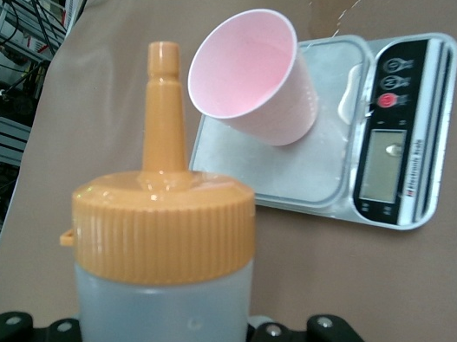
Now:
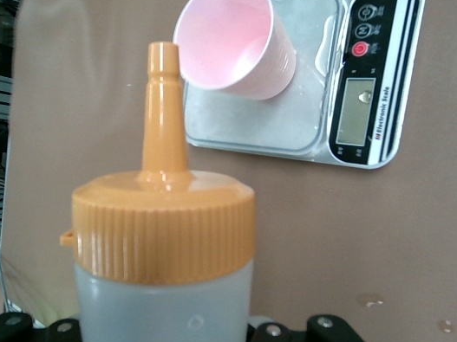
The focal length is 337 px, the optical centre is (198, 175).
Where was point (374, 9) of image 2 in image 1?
[402, 62]
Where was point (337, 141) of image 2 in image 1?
[362, 196]
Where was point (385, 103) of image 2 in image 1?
[417, 157]
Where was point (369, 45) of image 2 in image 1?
[398, 96]
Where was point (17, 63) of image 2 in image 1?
[40, 107]
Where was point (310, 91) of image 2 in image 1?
[332, 139]
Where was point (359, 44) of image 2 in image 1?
[386, 95]
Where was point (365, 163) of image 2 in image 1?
[395, 222]
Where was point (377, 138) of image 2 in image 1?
[409, 194]
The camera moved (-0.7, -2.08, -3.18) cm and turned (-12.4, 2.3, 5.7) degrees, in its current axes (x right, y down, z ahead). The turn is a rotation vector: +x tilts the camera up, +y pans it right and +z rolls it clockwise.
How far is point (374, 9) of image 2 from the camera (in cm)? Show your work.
Match in image 1: (402, 62)
Lens distortion: small
With the camera's turn undone = (402, 62) rotated by (12.4, -2.3, -5.7) degrees = (388, -45)
Parallax in y = -45 - 9 = -54 px
Pixels from centre = -45 - 175 = -220 px
Depth = (focal length * move down - pixels from centre * move ahead) / parallax = (337 * (-2.08) - (-220) * (-3.18)) / (-54) = (-700.96 - 699.6) / (-54) = -1400.56 / (-54) = 25.9 cm
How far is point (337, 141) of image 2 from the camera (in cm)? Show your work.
Match in image 1: (362, 196)
Lens distortion: small
With the camera's turn undone = (362, 196) rotated by (12.4, -2.3, -5.7) degrees = (346, 107)
Parallax in y = 107 - 141 = -34 px
Pixels from centre = 107 - 175 = -68 px
Depth = (focal length * move down - pixels from centre * move ahead) / parallax = (337 * (-2.08) - (-68) * (-3.18)) / (-34) = (-700.96 - 216.24) / (-34) = -917.2 / (-34) = 27.0 cm
